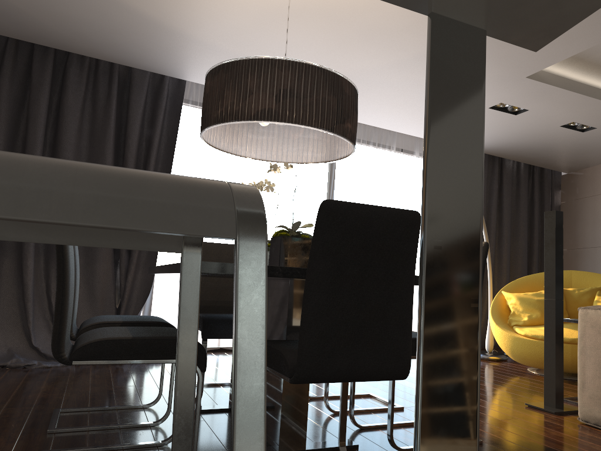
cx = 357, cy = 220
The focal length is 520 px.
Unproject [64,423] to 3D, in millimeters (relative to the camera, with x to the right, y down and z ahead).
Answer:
(-1371, 952, 2419)

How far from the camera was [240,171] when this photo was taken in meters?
5.41

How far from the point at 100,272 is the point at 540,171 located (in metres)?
5.83

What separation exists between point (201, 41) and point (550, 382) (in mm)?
3464

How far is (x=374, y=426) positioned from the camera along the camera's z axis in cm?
261

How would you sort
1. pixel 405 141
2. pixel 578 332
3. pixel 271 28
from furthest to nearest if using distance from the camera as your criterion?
pixel 405 141 → pixel 271 28 → pixel 578 332

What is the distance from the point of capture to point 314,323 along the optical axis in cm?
158

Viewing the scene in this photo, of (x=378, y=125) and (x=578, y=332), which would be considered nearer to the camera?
(x=578, y=332)

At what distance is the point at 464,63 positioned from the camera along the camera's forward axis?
0.50 meters

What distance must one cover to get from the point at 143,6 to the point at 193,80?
4.08 ft

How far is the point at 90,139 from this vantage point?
4543 millimetres

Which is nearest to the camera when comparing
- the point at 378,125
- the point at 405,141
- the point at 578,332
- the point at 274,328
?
the point at 274,328

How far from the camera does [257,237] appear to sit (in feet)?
1.59

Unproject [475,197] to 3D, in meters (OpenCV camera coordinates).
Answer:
(0.11, -0.02, 0.49)

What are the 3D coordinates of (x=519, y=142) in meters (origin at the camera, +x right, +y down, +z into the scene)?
(1.92, -0.92, 6.12)

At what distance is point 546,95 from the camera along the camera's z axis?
464cm

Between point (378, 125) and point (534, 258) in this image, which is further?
point (534, 258)

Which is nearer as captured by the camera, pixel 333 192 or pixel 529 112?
pixel 529 112

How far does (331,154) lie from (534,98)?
269 centimetres

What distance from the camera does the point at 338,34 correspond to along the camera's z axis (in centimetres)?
373

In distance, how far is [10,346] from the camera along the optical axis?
3926 millimetres

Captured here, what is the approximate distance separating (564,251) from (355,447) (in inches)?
235

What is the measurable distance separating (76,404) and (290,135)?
1.86m
